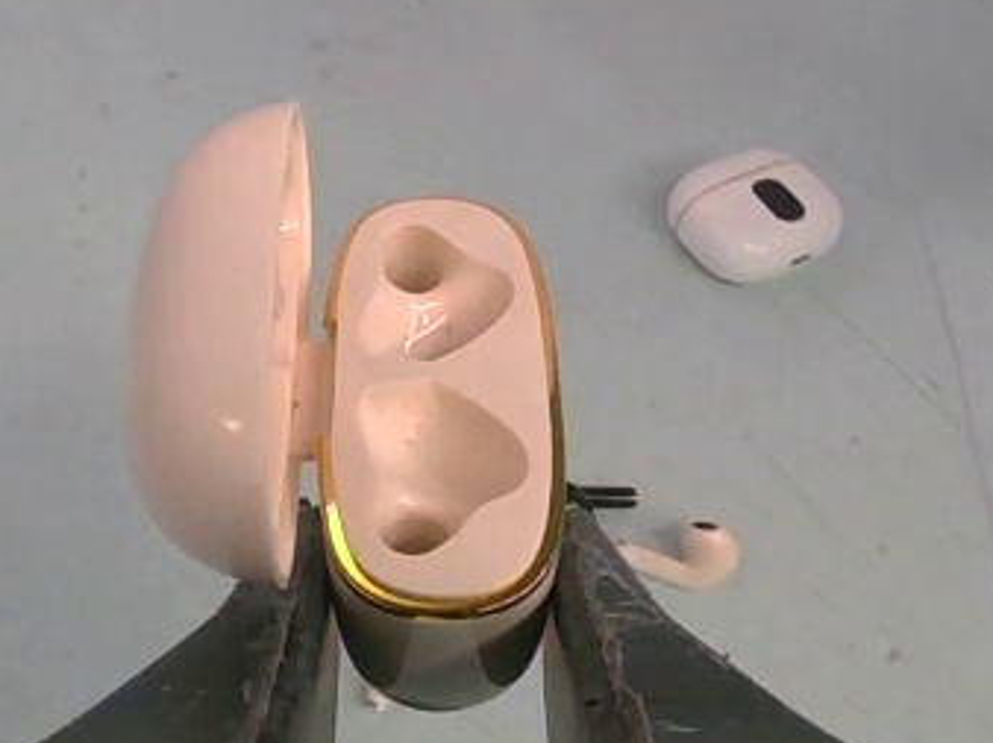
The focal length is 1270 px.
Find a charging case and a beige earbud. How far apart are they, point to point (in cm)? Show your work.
Charging case: at (409, 397), depth ≈ 12.0 cm
Beige earbud: at (703, 559), depth ≈ 32.8 cm
Difference across the image ≈ 7.8 cm
Depth difference = 32.8 - 12.0 = 20.8 cm
Straight-line distance = √(difference across the image² + depth difference²) = √(7.8² + 20.8²) = 22.2 cm
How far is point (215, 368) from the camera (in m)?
0.11
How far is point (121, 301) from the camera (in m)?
0.37
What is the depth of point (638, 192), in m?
0.43
